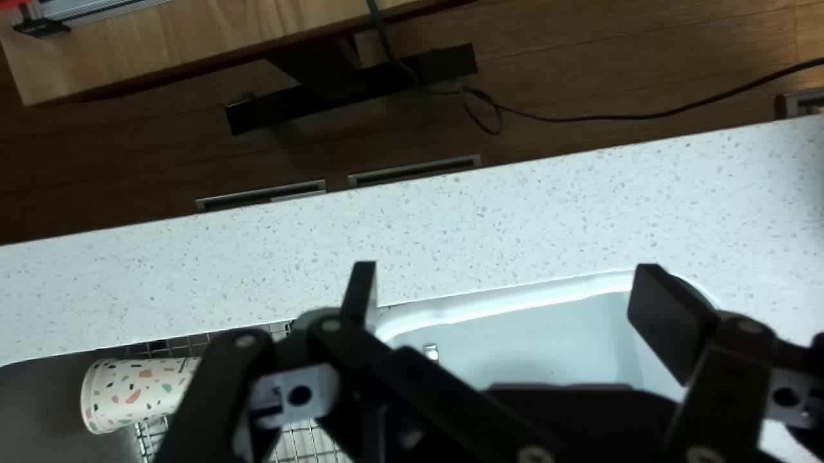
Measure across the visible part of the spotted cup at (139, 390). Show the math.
Actual size ~ 7.3 cm
Opposite edges: (139, 359), (140, 421)
Apparent size = sqrt((140 - 139)**2 + (421 - 359)**2) = 62 px
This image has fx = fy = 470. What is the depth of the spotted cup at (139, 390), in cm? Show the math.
Depth = focal length * actual size / apparent size = 470 * 7.3 / 62 = 55.3 cm
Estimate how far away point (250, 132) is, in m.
1.332
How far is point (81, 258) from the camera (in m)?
0.390
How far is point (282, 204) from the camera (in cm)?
37.9
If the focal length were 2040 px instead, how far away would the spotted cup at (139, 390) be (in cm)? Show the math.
Depth = focal length * actual size / apparent size = 2040 * 7.3 / 62 = 240.2 cm
